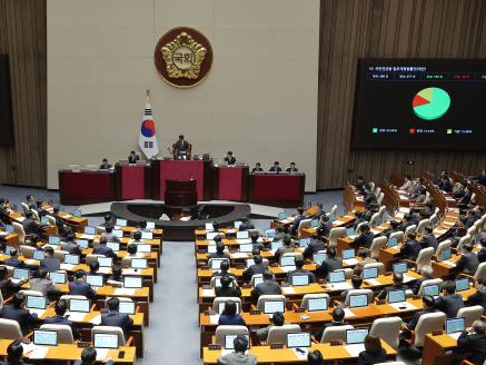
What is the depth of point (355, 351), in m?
7.68
